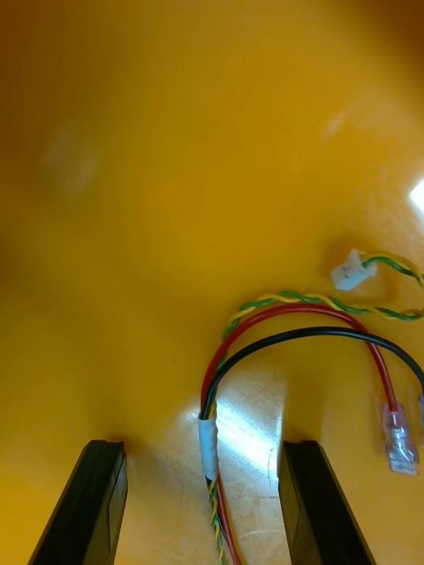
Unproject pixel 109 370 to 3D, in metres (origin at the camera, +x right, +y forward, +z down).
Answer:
(-0.026, 0.094, 0.024)

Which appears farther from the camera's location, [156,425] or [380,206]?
[156,425]

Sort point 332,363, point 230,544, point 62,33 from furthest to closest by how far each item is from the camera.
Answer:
point 230,544 → point 332,363 → point 62,33

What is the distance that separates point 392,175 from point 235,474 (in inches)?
3.60

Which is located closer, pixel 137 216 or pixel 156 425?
pixel 137 216

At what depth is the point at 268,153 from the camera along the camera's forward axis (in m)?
0.070

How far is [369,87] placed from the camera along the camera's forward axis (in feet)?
0.210

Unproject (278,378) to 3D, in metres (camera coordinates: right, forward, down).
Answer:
(0.019, 0.090, 0.025)

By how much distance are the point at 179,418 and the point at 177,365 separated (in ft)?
0.059

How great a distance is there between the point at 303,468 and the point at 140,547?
0.077 metres

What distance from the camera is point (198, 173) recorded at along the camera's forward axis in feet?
0.239

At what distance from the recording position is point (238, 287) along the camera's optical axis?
0.082m

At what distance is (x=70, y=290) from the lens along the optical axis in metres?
0.086

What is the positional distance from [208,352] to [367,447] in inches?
2.06

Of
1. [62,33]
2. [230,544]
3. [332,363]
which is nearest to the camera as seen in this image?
[62,33]

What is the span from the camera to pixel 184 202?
7.5 centimetres

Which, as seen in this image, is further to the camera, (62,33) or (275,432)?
(275,432)

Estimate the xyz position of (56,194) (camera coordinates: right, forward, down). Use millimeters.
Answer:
(-33, 78, -20)

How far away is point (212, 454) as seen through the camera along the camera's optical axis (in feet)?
0.328

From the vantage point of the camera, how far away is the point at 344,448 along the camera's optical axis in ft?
0.316

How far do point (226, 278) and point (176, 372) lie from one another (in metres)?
0.030

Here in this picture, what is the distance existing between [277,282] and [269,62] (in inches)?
1.73

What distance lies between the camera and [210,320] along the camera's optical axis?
85 mm
